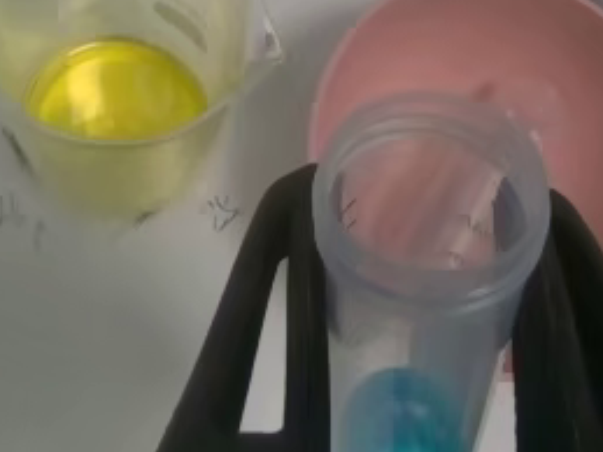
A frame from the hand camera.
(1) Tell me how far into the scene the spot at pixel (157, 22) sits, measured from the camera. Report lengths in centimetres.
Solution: 29.6 centimetres
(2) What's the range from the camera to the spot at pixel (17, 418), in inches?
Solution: 11.3 inches
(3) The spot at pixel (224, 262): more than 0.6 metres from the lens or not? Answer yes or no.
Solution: No
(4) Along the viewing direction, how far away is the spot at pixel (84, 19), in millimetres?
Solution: 292 millimetres
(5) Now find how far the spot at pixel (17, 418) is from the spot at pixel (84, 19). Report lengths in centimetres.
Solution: 15.1 centimetres
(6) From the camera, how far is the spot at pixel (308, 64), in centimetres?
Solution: 33.6 centimetres
